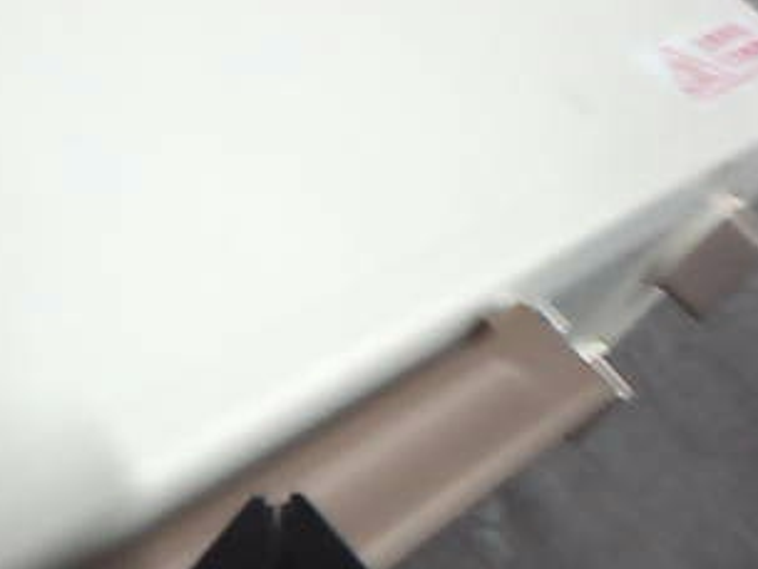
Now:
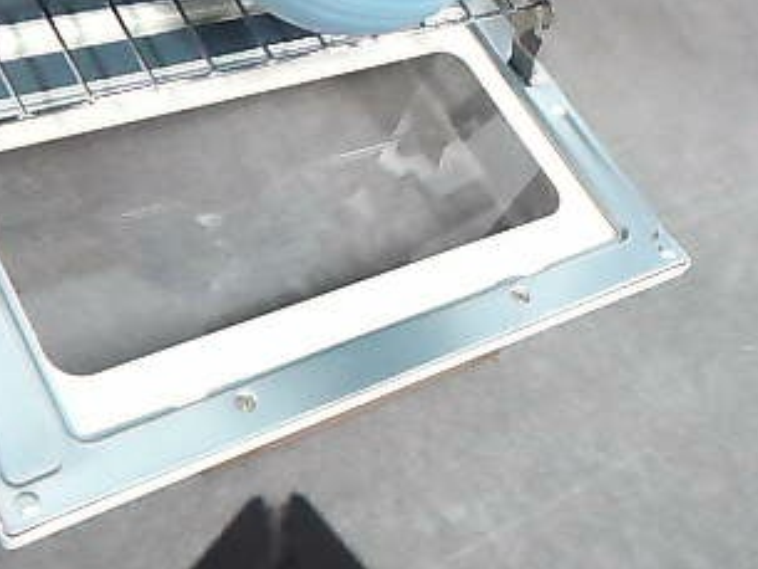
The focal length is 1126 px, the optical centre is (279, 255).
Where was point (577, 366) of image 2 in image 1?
out of view
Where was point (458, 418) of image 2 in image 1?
out of view
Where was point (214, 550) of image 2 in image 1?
on the gripper
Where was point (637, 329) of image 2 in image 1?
out of view
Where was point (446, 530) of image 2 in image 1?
out of view
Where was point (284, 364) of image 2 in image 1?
out of view
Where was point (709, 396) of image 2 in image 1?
out of view
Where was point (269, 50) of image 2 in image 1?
out of view
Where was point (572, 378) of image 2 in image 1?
out of view
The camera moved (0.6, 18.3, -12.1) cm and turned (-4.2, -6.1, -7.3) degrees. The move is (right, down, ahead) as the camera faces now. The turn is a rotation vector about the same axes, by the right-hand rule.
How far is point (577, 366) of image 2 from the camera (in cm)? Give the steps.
Same point in image 1: out of view, so can't triangulate
Estimated depth ≈ 46.7 cm
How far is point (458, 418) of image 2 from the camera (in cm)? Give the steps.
Same point in image 1: out of view, so can't triangulate
Estimated depth ≈ 43.5 cm
